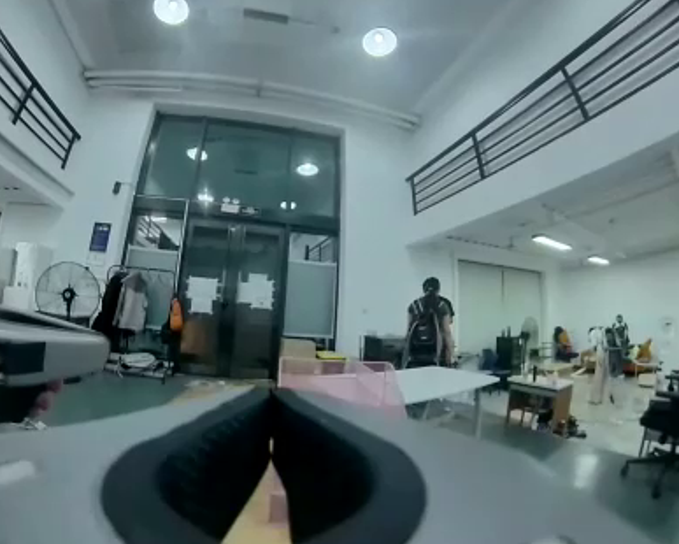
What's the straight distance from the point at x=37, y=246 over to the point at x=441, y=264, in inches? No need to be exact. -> Roughly 264 in in a straight line.
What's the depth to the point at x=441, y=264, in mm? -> Estimated at 5038 mm.
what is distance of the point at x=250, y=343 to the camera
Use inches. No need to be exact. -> Maybe 150 in.
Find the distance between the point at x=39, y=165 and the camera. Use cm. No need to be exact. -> The camera is 191 cm from the point at x=39, y=165.
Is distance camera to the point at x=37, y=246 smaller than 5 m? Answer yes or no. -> yes
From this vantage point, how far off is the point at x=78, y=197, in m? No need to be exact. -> 2.74 m or so.
